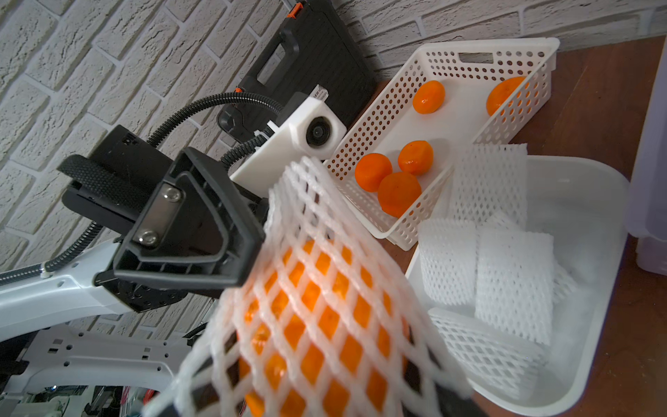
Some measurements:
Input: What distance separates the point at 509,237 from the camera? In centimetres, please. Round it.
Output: 25 centimeters.
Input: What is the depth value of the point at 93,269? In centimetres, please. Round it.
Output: 22 centimeters.
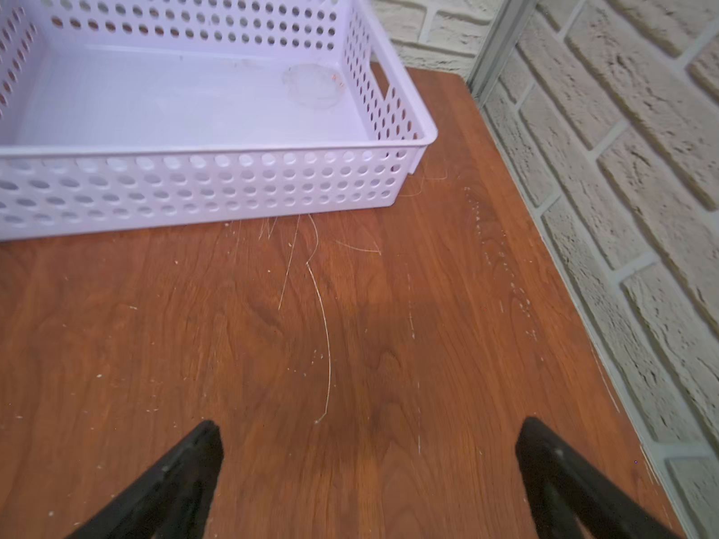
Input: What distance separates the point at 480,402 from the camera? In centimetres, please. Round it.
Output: 23 centimeters.
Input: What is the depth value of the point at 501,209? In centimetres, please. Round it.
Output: 34 centimeters.
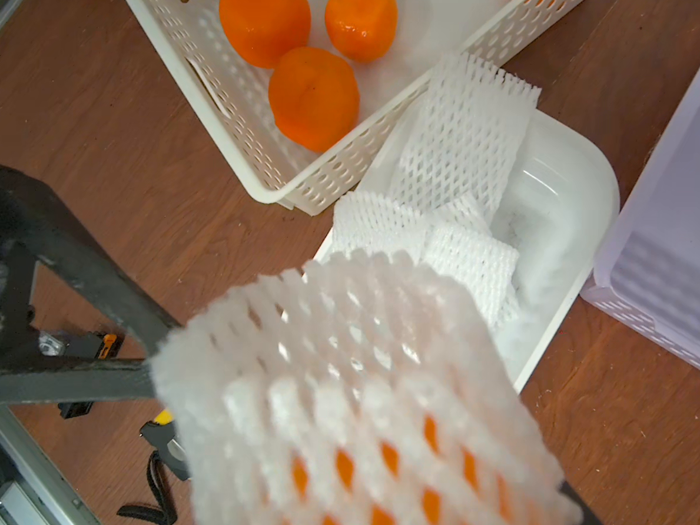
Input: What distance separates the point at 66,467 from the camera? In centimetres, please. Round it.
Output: 40 centimeters.
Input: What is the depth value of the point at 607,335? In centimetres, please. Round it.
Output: 28 centimeters.
